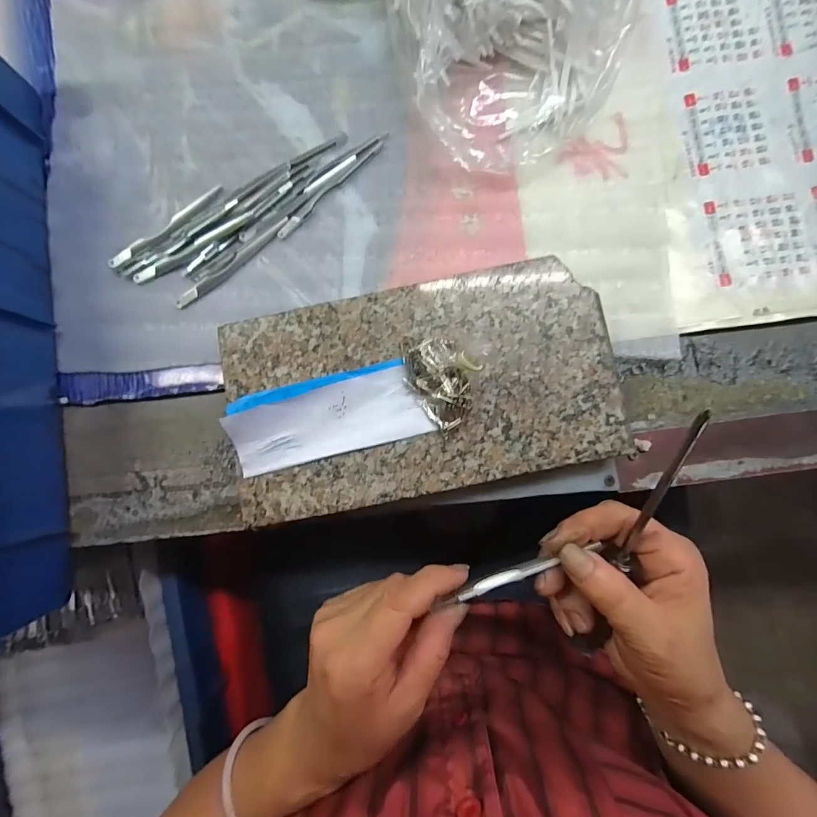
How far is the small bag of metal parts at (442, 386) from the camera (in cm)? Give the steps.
Edge pixels: (442, 338), (442, 433)
Physical size parallel to the image plane ≈ 5.7 cm
Apparent size = 433 - 338 = 95 px
Focal length ≈ 390 px
Depth = focal length × physical size / apparent size = 390 × 5.7 / 95 = 23.4 cm
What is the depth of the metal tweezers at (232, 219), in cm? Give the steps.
Edge pixels: (132, 282), (346, 135)
Physical size parallel to the image plane ≈ 19.3 cm
Apparent size = √((346 - 132)² + (282 - 135)²) = 260 px
Depth = focal length × physical size / apparent size = 390 × 19.3 / 260 = 28.9 cm
